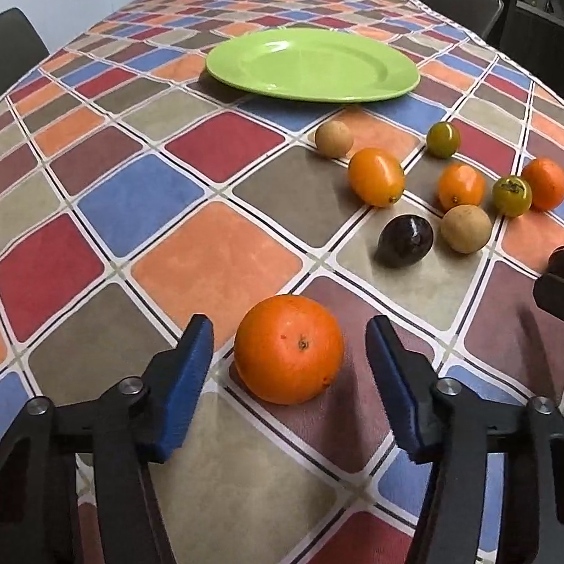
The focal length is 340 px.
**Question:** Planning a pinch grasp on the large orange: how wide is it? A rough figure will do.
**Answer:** 4 centimetres

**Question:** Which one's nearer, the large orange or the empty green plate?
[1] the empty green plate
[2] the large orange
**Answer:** [2] the large orange

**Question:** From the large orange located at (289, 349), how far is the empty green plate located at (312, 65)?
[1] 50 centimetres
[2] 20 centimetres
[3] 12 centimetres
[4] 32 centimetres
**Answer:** [4] 32 centimetres

